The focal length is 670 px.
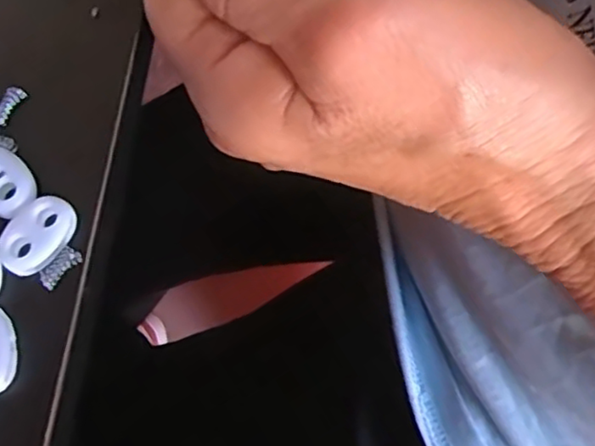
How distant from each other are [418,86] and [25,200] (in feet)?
0.375

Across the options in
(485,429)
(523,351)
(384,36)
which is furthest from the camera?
(485,429)

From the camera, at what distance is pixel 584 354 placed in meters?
0.222

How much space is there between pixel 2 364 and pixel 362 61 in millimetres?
118

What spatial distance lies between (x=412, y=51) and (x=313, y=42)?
0.058ft

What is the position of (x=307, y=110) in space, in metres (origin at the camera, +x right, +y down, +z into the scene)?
(0.002, -0.022, 0.129)

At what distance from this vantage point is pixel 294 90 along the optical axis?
0.131m

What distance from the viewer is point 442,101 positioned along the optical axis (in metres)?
0.120

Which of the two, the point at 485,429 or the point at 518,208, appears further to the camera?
the point at 485,429

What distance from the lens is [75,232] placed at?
18.0 cm

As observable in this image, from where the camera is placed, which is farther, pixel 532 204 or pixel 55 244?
pixel 55 244

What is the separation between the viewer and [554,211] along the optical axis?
13.5cm

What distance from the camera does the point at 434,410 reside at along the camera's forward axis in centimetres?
27.2

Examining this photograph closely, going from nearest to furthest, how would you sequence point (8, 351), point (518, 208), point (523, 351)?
point (518, 208) → point (8, 351) → point (523, 351)

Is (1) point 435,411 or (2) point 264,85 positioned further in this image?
(1) point 435,411

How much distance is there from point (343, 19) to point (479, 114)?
1.17 inches

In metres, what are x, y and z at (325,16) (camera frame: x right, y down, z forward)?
(0.005, -0.036, 0.117)

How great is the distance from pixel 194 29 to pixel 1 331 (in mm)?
92

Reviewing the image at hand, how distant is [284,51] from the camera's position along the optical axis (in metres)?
0.126

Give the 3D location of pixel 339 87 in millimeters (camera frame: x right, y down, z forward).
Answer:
(8, -25, 121)

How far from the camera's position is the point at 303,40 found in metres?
0.121

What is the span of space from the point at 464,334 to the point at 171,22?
0.170m

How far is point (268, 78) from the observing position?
13.2cm
